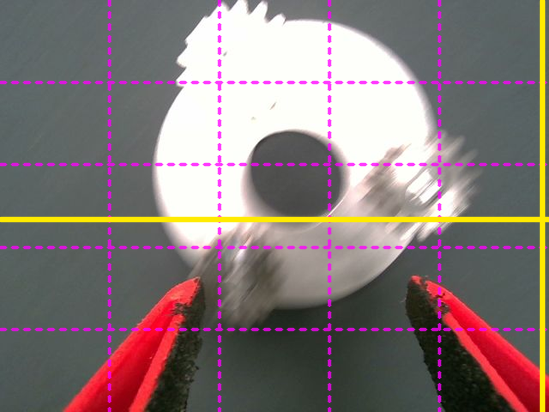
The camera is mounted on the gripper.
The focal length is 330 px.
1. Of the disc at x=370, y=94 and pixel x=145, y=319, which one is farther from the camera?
It would be the disc at x=370, y=94.
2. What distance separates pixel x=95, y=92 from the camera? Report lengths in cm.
The depth is 16.4 centimetres.
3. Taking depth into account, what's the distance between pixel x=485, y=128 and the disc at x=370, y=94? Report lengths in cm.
They're about 6.3 centimetres apart.
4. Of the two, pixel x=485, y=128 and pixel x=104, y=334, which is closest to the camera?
Pixel x=485, y=128 is closest.
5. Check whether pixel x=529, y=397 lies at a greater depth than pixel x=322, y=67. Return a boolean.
false
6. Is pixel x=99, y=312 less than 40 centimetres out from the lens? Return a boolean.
true
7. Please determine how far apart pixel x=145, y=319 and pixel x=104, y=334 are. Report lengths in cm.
Roughly 14.0 centimetres in a straight line.
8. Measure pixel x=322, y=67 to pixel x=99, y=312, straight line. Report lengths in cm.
I get 17.8 centimetres.
